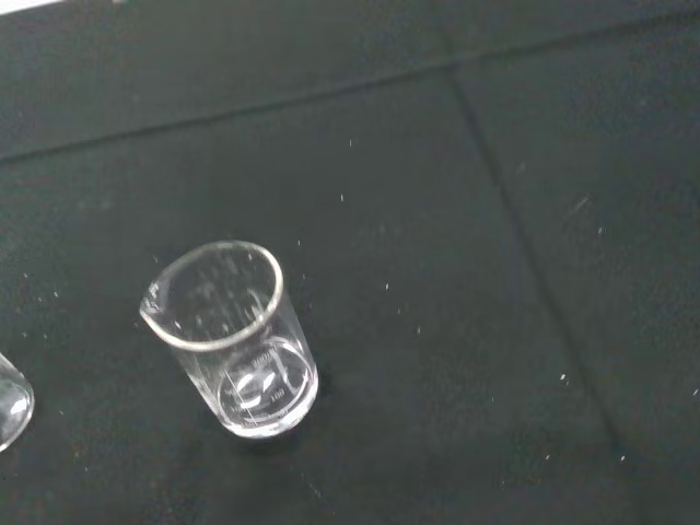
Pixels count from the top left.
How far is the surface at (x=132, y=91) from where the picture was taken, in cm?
Approximately 64.9 centimeters.

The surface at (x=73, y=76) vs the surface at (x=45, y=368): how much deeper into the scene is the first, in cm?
Approximately 25.2 centimeters.

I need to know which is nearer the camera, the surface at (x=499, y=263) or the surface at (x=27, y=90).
The surface at (x=499, y=263).

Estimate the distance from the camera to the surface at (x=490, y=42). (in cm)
Approximately 60.6 centimeters.

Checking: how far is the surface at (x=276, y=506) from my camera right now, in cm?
Approximately 34.6 centimeters.

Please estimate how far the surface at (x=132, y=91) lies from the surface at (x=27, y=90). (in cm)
Approximately 12.3 centimeters.

